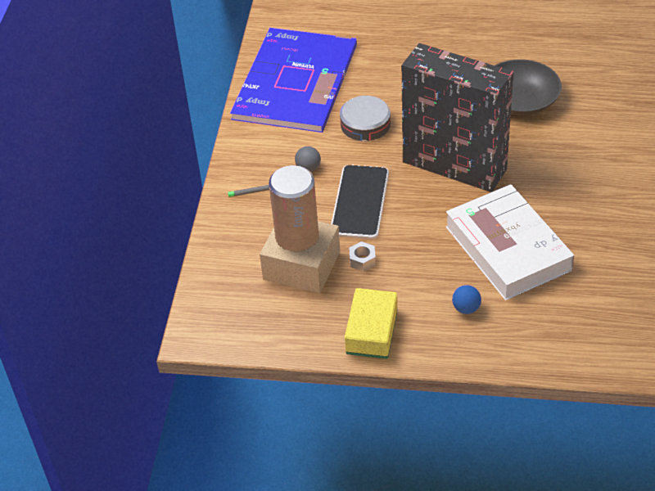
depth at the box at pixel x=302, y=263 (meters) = 1.93
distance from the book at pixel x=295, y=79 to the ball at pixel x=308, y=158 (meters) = 0.23
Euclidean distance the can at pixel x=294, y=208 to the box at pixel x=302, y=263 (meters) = 0.10
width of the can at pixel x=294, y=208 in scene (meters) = 0.07
